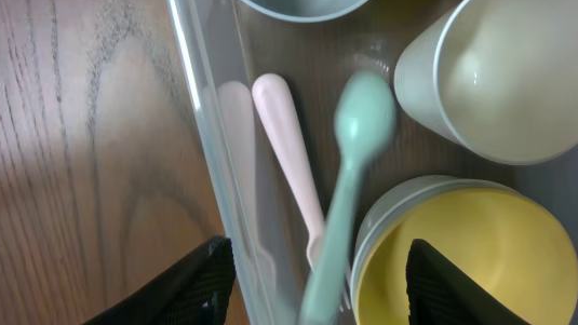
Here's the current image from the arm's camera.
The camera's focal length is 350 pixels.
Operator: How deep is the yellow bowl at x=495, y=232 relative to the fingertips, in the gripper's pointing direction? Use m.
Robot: 0.089 m
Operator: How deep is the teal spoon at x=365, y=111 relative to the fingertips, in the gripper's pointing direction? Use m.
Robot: 0.129 m
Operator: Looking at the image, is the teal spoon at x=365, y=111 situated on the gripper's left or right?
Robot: Right
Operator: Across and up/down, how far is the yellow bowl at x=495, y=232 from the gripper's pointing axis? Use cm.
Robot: Right by 10.3 cm and down by 6.2 cm
